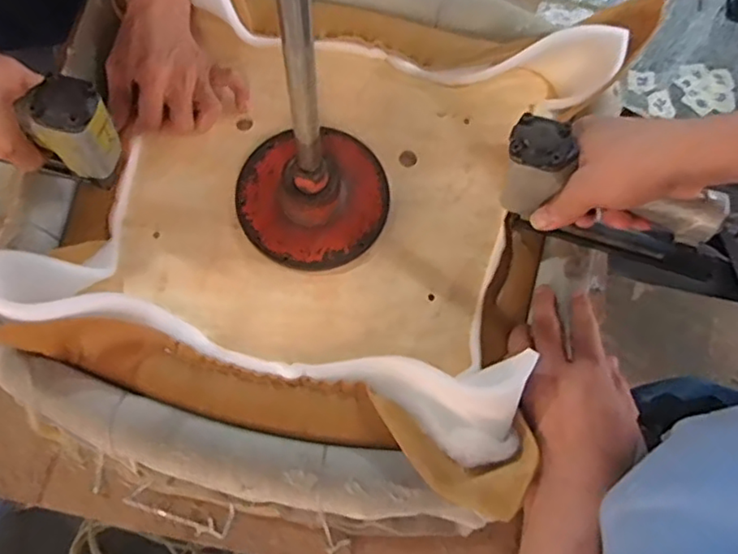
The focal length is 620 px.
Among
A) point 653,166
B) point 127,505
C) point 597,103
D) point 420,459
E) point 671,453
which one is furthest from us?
point 597,103

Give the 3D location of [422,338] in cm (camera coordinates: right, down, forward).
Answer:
(4.9, 5.6, 57.2)

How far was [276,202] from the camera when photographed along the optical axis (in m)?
0.582

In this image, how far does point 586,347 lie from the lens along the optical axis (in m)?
0.514

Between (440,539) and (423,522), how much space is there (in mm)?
24

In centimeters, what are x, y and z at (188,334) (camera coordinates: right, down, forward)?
(-16.2, 5.1, 55.0)

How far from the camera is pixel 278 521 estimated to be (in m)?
0.564

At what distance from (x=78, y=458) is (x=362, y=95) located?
0.445 metres

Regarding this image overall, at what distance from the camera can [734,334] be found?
143.2cm

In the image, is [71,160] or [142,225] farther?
[142,225]

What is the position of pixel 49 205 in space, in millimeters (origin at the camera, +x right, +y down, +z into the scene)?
(-300, -68, 568)

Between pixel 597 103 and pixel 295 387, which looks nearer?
pixel 295 387

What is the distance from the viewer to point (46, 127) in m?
0.455

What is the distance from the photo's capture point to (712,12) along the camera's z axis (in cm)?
110.2

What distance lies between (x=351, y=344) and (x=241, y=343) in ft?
0.327

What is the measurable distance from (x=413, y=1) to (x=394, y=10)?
0.022 m

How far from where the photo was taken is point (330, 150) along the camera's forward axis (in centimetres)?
59.9

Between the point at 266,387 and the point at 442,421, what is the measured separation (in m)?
0.156

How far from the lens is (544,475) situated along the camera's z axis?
0.473 m

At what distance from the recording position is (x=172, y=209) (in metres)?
0.592

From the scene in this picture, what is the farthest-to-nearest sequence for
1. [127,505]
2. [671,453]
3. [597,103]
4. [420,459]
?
[597,103]
[127,505]
[420,459]
[671,453]

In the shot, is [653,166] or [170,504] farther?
[170,504]

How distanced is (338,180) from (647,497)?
35.3 centimetres
